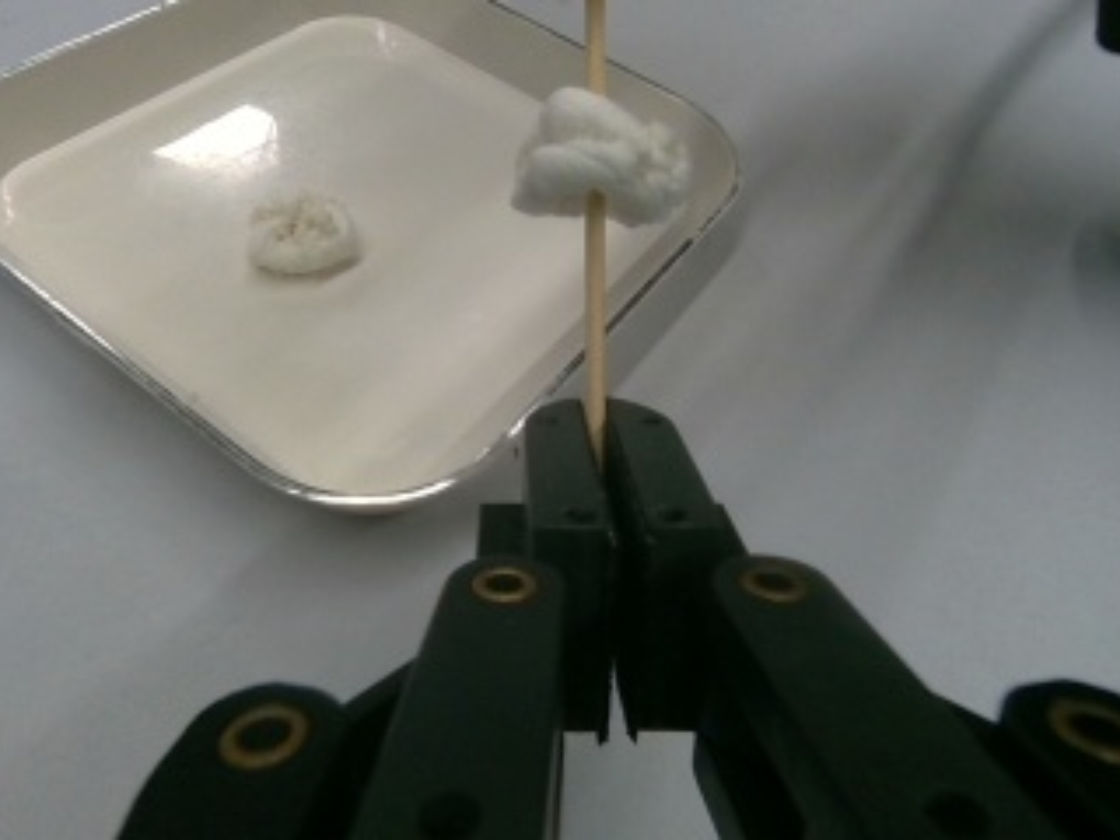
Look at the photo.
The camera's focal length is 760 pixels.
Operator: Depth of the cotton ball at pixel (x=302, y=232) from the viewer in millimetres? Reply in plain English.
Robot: The cotton ball at pixel (x=302, y=232) appears at a camera distance of 169 millimetres.
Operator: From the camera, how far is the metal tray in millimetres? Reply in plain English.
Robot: By my estimate, the metal tray is 161 millimetres from the camera.
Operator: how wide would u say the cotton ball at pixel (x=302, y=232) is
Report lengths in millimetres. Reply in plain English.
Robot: The physical width of the cotton ball at pixel (x=302, y=232) comes out to 23 millimetres.
